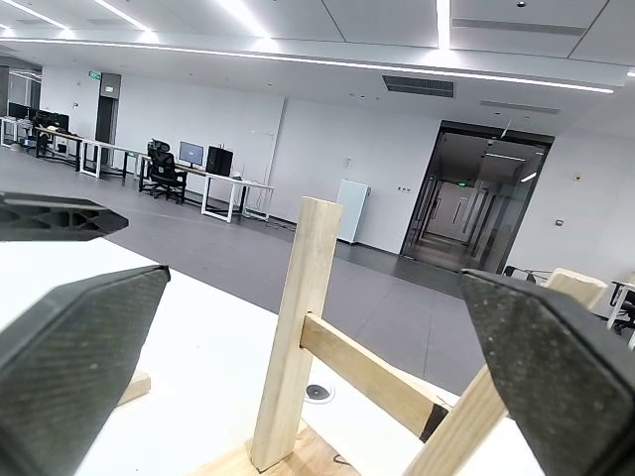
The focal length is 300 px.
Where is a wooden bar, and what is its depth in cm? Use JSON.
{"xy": [418, 409], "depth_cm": 18.0}
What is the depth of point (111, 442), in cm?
24.5
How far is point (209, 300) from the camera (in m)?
0.539
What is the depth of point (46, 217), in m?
0.194
